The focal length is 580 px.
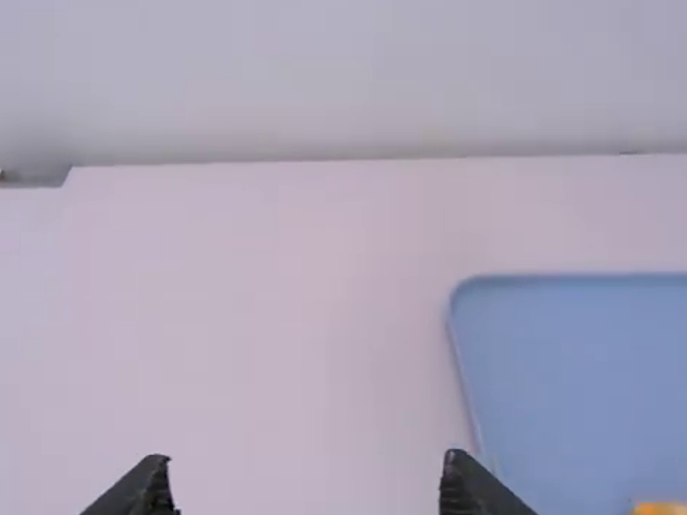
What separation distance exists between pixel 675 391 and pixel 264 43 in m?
0.41

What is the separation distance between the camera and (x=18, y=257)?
1.425ft

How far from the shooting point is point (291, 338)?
38.7 cm

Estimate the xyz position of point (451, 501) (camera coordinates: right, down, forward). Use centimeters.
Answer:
(1.6, 3.7, 8.7)

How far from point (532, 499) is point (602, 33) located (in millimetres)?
408

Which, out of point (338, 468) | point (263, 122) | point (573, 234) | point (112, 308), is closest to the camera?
point (338, 468)

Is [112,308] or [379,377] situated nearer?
[379,377]

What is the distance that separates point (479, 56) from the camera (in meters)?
0.53

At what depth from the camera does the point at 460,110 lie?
0.56 m

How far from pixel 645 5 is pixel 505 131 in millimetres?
150

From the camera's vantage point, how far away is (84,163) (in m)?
0.56

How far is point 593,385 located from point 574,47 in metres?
0.32

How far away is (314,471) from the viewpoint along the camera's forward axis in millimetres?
317

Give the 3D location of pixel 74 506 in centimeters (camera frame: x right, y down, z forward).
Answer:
(-14.4, 13.4, 29.4)

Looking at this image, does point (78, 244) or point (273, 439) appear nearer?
point (273, 439)

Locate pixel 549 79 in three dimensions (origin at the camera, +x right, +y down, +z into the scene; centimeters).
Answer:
(19.0, -16.4, 54.8)

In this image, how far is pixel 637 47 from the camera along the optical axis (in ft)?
1.75

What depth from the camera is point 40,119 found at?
525 mm

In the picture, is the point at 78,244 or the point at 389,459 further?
the point at 78,244

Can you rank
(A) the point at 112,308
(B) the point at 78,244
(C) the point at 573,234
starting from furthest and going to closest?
(C) the point at 573,234, (B) the point at 78,244, (A) the point at 112,308

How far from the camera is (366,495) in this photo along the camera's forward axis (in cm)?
30.9

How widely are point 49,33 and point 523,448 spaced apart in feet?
1.59

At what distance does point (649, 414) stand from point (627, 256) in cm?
14.9
